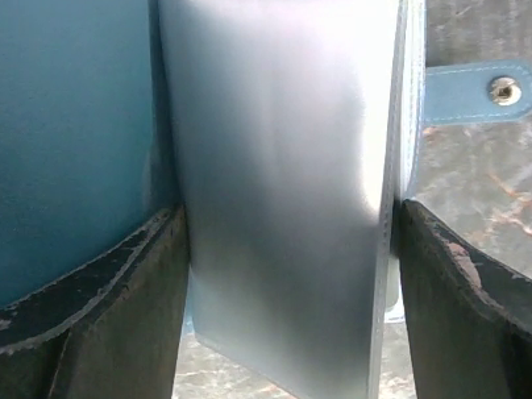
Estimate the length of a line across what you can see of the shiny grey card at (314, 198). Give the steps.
Real size ≈ 5.0 cm
Edges: (183, 195), (394, 200)
Apparent size = √((394 − 183)² + (200 − 195)²) = 211 px
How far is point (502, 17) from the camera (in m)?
0.225
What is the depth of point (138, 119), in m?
0.125
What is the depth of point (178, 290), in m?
0.124
